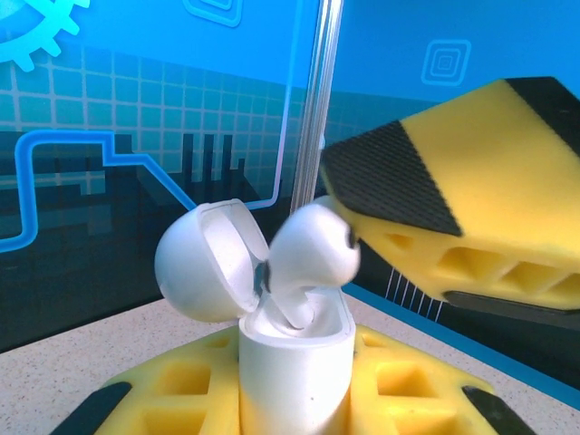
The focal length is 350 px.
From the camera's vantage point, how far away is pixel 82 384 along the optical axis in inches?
17.12

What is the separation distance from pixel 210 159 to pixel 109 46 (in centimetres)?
23.6

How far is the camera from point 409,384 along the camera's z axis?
0.068 m

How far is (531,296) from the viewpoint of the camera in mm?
66

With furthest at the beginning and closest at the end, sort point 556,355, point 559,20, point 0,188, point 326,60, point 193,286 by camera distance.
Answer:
point 326,60 → point 556,355 → point 559,20 → point 0,188 → point 193,286

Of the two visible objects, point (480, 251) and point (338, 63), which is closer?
point (480, 251)

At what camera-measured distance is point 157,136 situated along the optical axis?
0.554 meters

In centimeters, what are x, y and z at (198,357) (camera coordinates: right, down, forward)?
(-1.8, 2.8, 7.0)

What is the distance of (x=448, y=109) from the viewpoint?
0.076m

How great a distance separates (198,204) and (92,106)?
241 mm

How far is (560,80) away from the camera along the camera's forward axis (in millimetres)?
520

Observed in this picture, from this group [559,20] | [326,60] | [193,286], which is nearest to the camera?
[193,286]

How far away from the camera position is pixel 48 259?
1.587 feet

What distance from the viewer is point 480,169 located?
2.60 inches

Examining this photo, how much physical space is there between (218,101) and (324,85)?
0.260 metres

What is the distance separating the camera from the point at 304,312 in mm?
66

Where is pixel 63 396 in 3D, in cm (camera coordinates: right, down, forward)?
(-27.0, 21.4, 41.6)

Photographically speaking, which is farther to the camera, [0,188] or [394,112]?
[394,112]

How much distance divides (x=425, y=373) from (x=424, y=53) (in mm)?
698

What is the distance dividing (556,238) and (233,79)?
642mm

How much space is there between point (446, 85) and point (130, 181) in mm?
560

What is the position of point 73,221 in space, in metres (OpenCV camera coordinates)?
(-0.306, 0.006, 0.495)

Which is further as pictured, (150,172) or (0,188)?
(150,172)
